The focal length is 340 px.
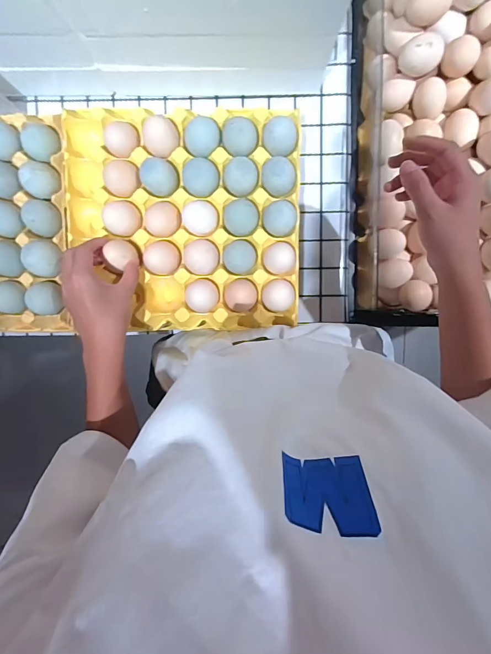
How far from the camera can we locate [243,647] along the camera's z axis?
14.1cm

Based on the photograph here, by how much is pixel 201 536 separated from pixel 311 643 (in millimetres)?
71

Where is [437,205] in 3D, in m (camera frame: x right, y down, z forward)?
(0.177, -0.112, 0.310)

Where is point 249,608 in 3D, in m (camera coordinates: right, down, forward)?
(0.002, 0.126, 0.151)

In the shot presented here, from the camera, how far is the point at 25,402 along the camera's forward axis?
5.089 feet

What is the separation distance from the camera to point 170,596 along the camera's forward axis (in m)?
0.162

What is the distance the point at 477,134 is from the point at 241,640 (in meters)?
0.592

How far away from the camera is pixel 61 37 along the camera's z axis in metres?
0.392

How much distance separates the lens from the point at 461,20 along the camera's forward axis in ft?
1.415

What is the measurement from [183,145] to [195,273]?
6.29 inches

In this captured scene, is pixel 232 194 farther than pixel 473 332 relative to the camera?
Yes

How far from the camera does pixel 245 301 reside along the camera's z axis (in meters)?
0.424

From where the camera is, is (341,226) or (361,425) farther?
(341,226)

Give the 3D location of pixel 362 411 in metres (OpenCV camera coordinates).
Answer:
(0.086, 0.062, 0.249)

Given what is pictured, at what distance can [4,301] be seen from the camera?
0.432 m

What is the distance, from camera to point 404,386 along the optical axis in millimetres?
262

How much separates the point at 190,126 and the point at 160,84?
0.430 feet

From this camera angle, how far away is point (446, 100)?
1.532 feet

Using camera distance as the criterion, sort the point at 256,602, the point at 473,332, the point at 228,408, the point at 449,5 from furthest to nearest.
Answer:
1. the point at 449,5
2. the point at 473,332
3. the point at 228,408
4. the point at 256,602

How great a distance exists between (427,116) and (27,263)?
0.565 metres

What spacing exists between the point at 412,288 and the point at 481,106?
0.259 m

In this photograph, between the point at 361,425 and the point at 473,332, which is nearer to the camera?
the point at 361,425

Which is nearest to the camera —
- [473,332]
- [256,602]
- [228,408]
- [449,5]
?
[256,602]
